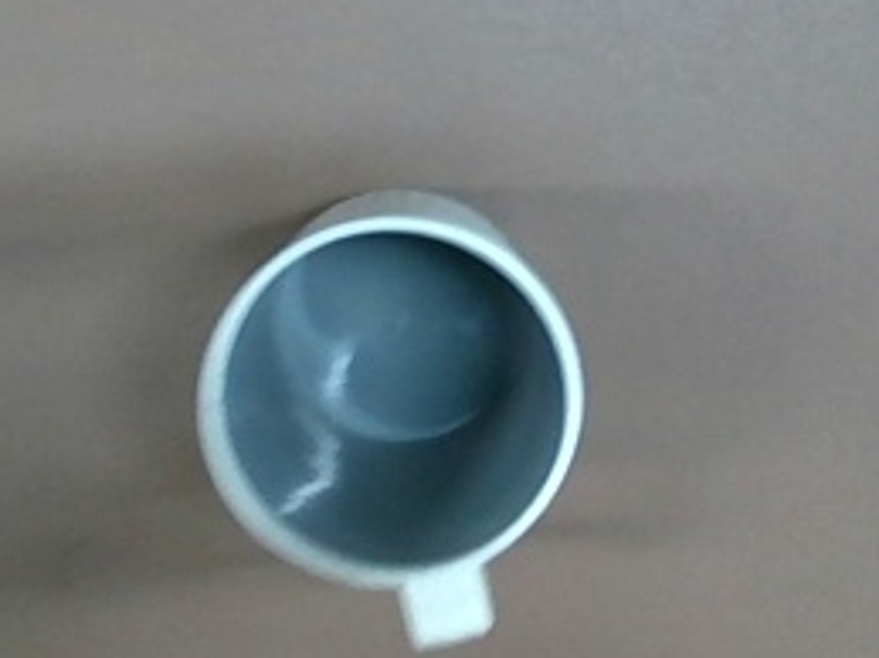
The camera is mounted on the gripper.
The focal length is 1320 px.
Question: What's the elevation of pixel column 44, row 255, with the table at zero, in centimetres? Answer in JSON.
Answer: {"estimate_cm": 0.0}

